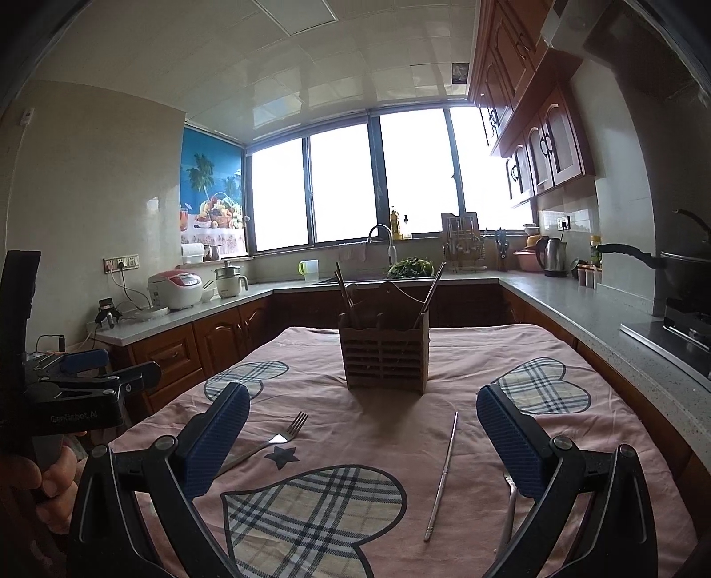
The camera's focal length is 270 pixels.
In this image, the depth of the spot at pixel (436, 341) is roughly 673 millimeters.
Along the camera's viewing axis, the spot at pixel (267, 270) is 2417 millimeters out.
In camera coordinates, the spot at pixel (544, 443) has a depth of 63 millimeters.
The vector from the spot at pixel (160, 363) to the spot at pixel (544, 443) has a length of 1270 millimeters.
